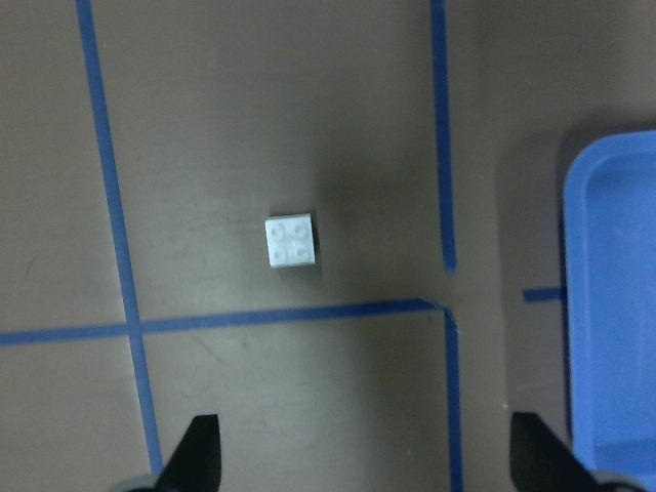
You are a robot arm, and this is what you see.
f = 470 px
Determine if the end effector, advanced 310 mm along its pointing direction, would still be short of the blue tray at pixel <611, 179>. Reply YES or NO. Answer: NO
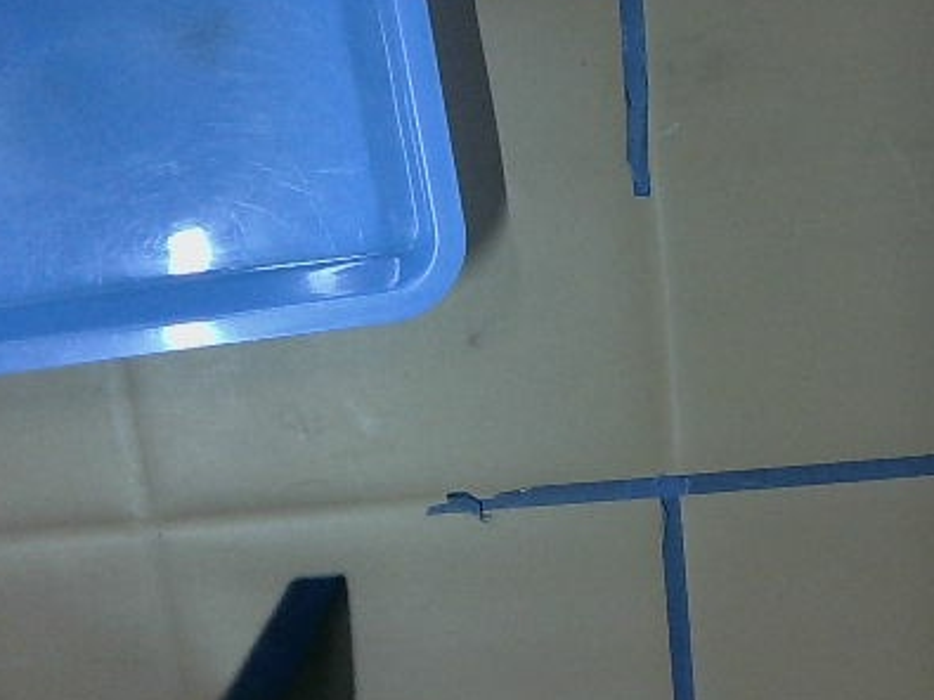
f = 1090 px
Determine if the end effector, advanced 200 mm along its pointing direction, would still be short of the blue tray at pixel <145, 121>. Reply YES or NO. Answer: YES
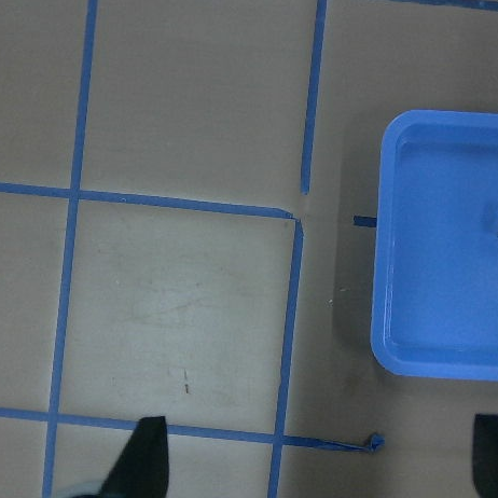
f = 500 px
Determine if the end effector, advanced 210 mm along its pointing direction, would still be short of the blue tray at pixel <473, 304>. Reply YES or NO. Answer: YES
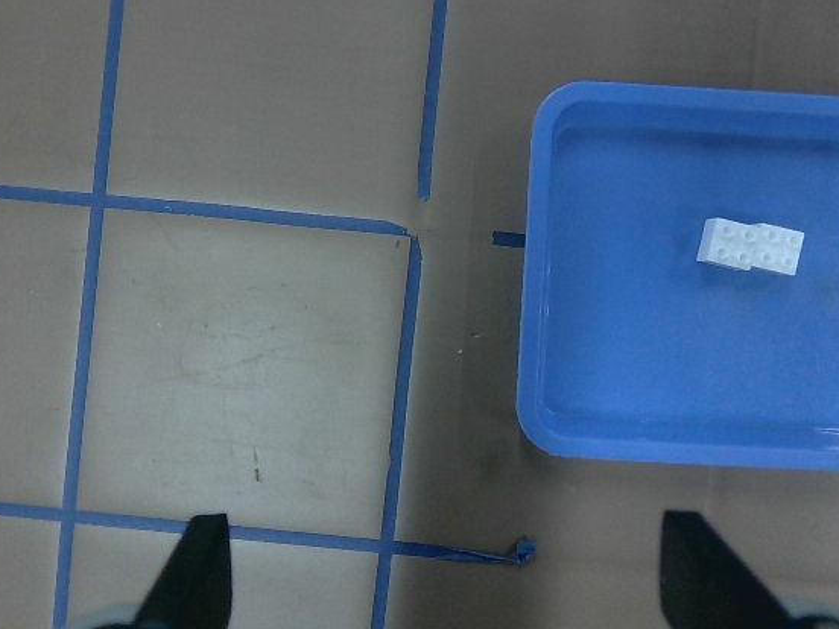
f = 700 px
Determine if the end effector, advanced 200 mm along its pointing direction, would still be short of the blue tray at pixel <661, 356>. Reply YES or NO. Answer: YES
